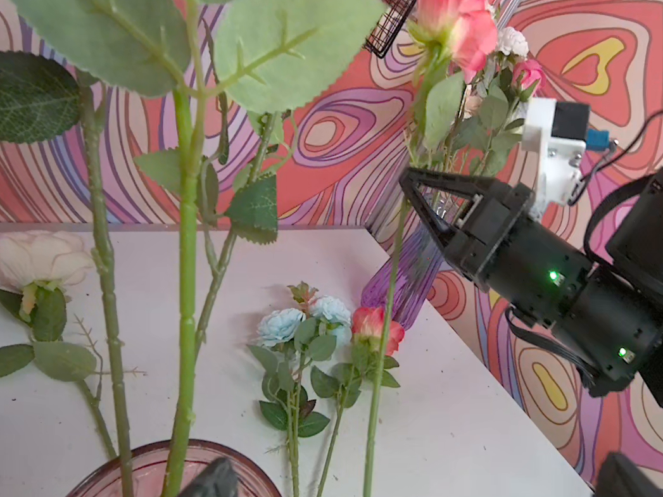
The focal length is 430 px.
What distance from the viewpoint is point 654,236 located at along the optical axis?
21.6cm

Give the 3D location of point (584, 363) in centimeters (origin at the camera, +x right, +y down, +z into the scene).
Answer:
(16.9, 7.2, 25.8)

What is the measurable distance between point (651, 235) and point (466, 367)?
59.2 cm

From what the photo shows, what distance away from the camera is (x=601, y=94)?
0.676 m

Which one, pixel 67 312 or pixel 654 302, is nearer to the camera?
pixel 654 302

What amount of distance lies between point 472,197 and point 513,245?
4.8cm

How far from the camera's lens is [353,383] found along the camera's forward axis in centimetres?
59.7

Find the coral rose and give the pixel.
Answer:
[455, 21]

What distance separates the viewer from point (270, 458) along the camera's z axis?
48.2 centimetres

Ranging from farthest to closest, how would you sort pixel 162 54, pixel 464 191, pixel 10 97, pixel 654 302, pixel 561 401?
pixel 561 401, pixel 464 191, pixel 654 302, pixel 10 97, pixel 162 54

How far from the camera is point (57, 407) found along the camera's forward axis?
43.9cm

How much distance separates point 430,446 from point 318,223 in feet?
1.657

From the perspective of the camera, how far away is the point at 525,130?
290 millimetres

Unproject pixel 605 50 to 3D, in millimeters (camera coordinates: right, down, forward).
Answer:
(487, -330, 671)

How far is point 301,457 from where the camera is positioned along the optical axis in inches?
19.47

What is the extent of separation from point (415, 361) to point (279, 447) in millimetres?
297

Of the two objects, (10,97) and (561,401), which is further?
(561,401)

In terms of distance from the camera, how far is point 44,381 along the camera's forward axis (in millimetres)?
454

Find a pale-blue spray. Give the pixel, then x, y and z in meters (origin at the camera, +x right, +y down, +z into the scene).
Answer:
(305, 318), at (-0.029, 0.088, 0.598)
